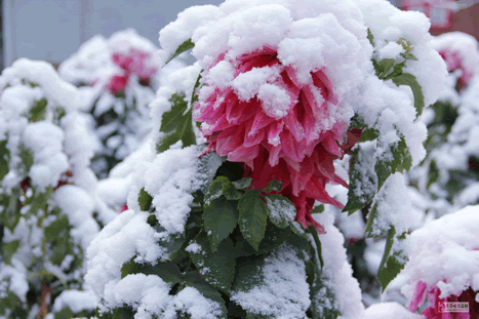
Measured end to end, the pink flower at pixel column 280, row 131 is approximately sixteen centimetres.
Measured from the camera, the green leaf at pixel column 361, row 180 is sixty centimetres away.
